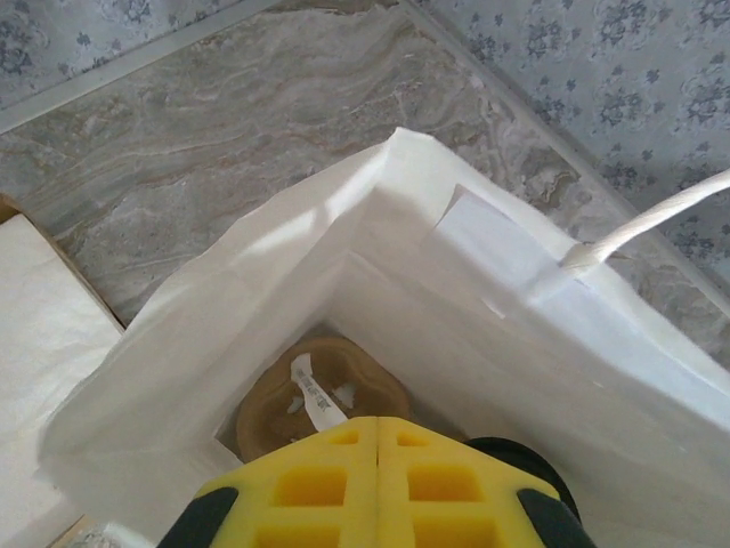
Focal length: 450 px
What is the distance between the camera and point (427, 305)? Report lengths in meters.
Around 0.200 m.
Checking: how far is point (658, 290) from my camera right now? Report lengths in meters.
Around 0.450 m.
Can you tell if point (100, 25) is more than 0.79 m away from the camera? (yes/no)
No.
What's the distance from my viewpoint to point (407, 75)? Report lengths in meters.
Around 0.484 m.
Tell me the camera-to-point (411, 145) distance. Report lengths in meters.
Around 0.123 m.
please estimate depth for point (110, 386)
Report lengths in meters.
Around 0.111 m.
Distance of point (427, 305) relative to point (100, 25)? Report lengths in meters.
Around 0.421 m.
